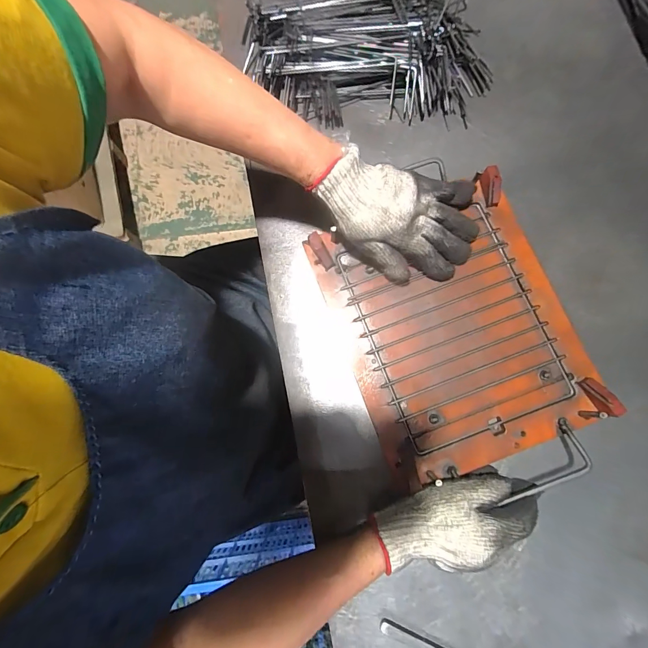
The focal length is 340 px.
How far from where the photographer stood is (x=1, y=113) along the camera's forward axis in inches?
7.07

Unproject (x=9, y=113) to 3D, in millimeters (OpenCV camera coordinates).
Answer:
(-167, -112, 183)

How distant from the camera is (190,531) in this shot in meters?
0.239

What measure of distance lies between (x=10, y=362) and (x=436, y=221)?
1.206ft

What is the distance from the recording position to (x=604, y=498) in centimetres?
35.4

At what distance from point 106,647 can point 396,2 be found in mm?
698

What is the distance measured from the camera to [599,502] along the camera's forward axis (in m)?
0.353

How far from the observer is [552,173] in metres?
0.448

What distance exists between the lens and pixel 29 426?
156 millimetres

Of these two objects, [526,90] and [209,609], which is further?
[526,90]

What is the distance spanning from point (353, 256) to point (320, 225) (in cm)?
6.0

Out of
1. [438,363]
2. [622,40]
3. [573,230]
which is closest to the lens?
[438,363]

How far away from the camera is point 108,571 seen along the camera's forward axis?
0.606 feet

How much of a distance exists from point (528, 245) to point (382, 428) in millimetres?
281

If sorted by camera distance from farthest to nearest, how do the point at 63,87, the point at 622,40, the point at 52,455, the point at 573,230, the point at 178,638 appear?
the point at 622,40 → the point at 573,230 → the point at 178,638 → the point at 63,87 → the point at 52,455

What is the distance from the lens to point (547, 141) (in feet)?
1.483

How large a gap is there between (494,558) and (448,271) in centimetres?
27.9

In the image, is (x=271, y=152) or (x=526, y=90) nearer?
(x=271, y=152)

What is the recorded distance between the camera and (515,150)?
44.7 centimetres

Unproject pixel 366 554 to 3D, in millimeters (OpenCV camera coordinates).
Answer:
(39, 211, 315)

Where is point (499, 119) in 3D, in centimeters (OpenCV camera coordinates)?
(23.1, -26.9, 45.3)

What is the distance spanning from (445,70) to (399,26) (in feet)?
0.265

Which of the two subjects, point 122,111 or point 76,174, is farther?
point 122,111
